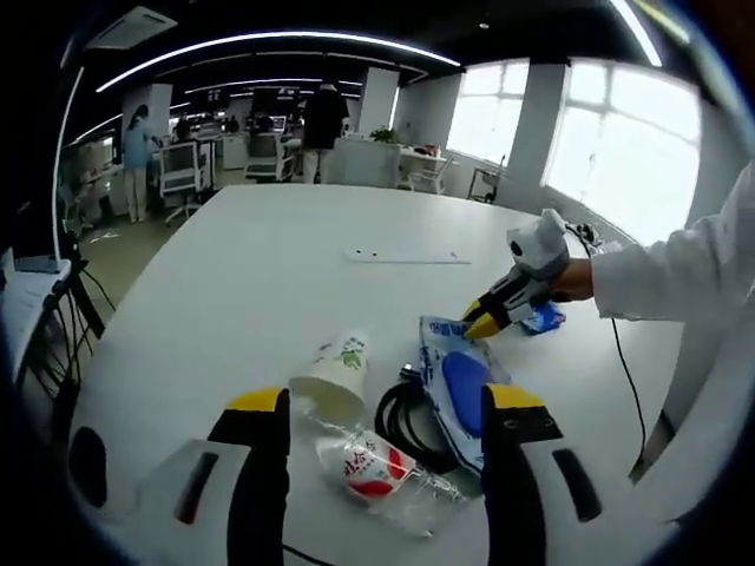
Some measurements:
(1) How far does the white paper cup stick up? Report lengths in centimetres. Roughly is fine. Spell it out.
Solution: six centimetres
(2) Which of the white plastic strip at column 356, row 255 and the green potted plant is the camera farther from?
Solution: the green potted plant
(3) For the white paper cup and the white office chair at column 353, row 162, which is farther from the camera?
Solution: the white office chair
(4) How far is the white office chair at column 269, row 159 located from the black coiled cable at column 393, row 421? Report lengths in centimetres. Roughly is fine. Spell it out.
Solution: two hundred seventy-two centimetres
